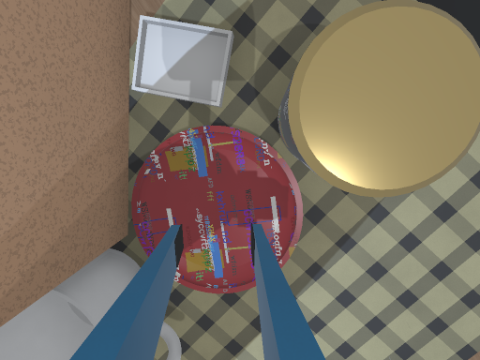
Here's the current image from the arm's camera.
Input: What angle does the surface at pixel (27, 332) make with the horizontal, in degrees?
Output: 86°
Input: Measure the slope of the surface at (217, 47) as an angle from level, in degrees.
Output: 0°
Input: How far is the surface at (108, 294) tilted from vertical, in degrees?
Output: 2°
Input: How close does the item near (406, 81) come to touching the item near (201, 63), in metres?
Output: 0.04 metres
